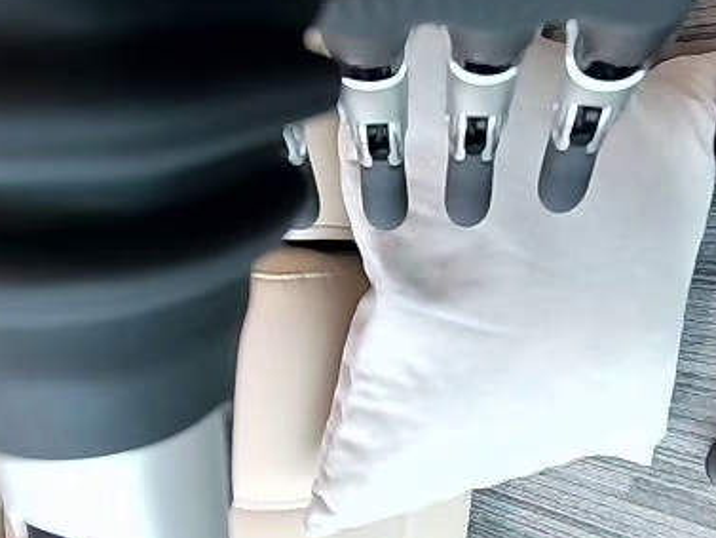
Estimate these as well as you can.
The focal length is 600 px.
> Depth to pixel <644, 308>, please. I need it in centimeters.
51.1cm or so.
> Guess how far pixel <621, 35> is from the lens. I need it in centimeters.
It's roughly 11.3cm from the lens.
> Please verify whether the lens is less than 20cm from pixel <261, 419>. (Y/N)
N
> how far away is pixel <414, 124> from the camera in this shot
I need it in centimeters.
I'd say 40.5cm.
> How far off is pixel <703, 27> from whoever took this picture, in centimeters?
60.2cm, roughly.
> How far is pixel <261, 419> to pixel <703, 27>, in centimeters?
About 54.7cm, straight-line.
